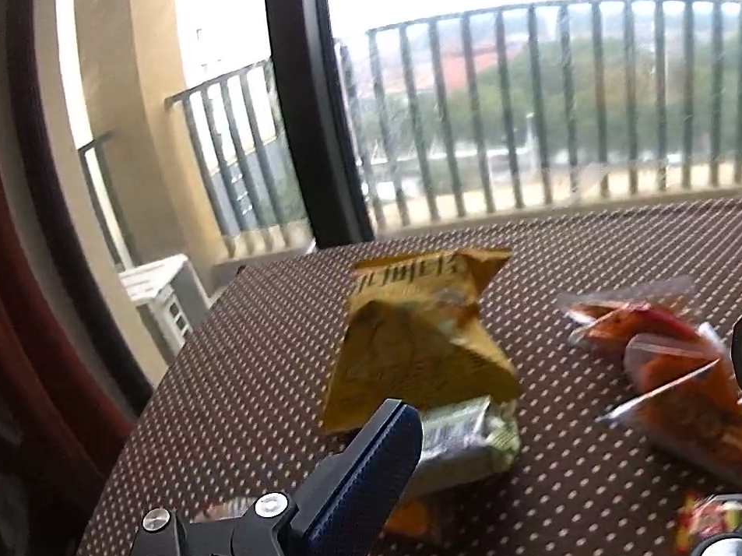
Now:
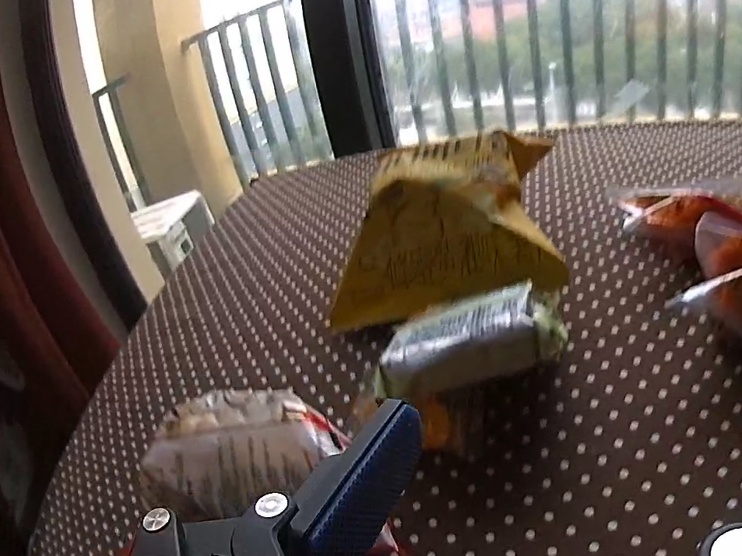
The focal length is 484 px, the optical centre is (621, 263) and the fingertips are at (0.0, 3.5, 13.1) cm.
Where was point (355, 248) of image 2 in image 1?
[339, 357]
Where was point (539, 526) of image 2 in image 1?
out of view
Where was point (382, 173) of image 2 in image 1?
[358, 292]
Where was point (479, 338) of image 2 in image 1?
[444, 456]
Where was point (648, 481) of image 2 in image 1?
out of view
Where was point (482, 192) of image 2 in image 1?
[444, 317]
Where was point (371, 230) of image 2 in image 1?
[352, 347]
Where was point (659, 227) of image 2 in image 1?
[600, 339]
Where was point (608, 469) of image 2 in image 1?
[554, 553]
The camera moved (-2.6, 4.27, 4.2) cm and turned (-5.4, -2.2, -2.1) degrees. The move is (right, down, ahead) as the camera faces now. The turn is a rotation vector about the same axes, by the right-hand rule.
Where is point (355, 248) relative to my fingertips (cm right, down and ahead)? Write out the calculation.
In image 1: (339, 357)
Lens distortion: too large to triangulate
Estimated depth ≈ 26.3 cm
Right of the camera ≈ -16.2 cm
Down from the camera ≈ -0.9 cm
Offset = (right, down, depth) - fingertips = (-16.2, -0.9, 26.3) - (0.0, 3.5, 13.1) = (-16.2, -4.4, 13.2) cm
Would closing now pinch that exact spot? no
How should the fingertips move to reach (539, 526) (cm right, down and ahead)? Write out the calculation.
In image 1: out of view, so can't triangulate
Estimated depth ≈ 17.0 cm
Right of the camera ≈ -3.2 cm
Down from the camera ≈ 10.4 cm
Offset = (right, down, depth) - fingertips = (-3.2, 10.4, 17.0) - (0.0, 3.5, 13.1) = (-3.2, 6.9, 3.9) cm
Would closing now pinch that exact spot? no
